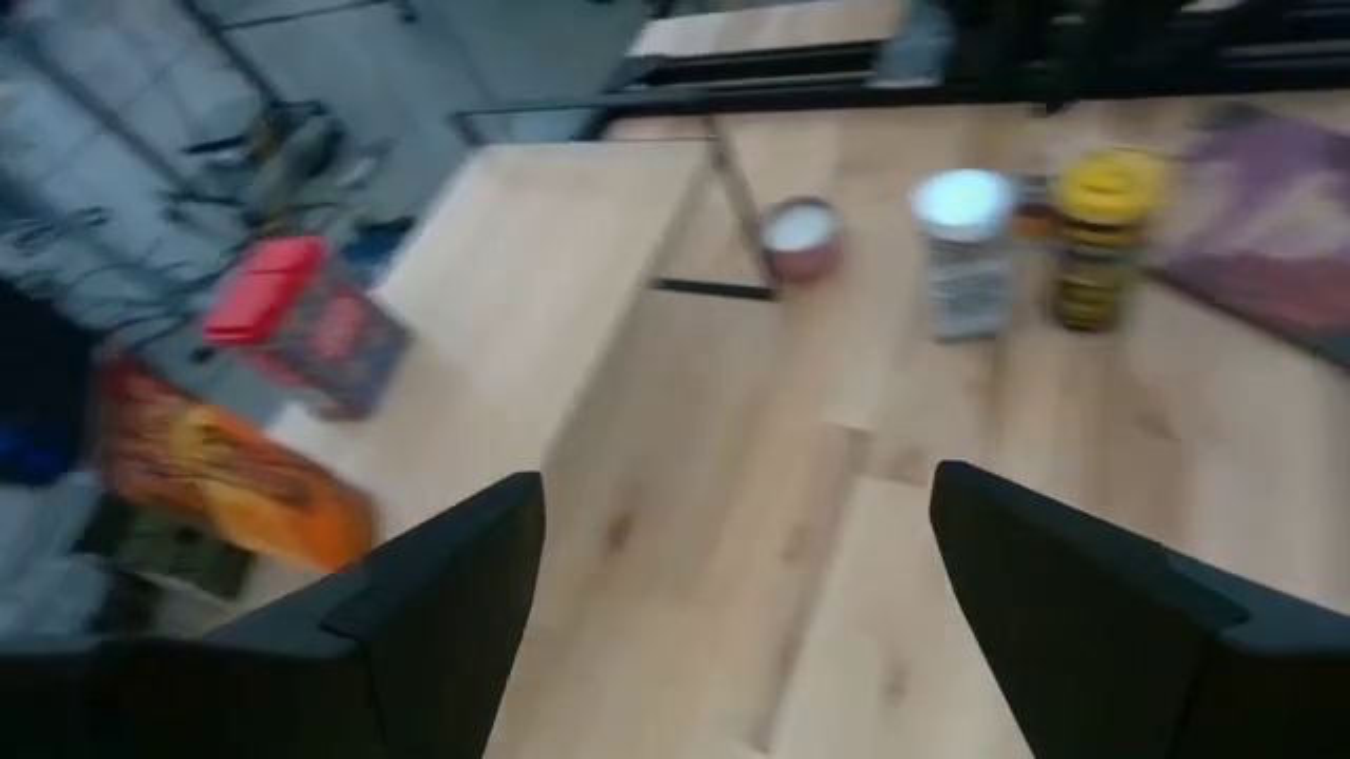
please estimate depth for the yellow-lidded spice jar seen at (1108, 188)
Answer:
341 mm
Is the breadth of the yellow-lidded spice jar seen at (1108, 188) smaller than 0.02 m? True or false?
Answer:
false
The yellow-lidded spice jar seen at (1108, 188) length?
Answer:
107 mm
